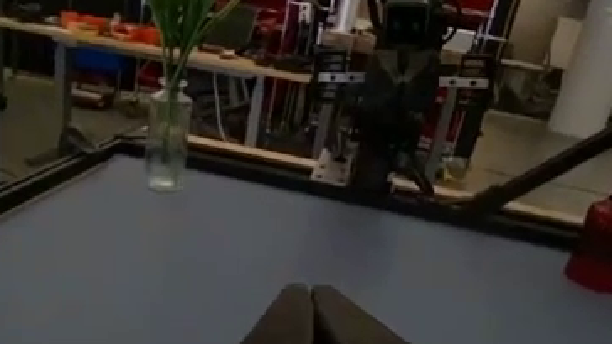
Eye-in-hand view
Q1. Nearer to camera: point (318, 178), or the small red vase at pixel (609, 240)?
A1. small red vase at pixel (609, 240)

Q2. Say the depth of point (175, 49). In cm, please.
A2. 61.5

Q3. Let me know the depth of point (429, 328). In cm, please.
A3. 46.5

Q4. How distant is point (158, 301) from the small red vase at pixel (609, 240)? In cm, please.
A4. 48.4

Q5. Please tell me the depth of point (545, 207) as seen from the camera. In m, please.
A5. 0.862

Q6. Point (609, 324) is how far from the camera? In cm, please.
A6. 53.7

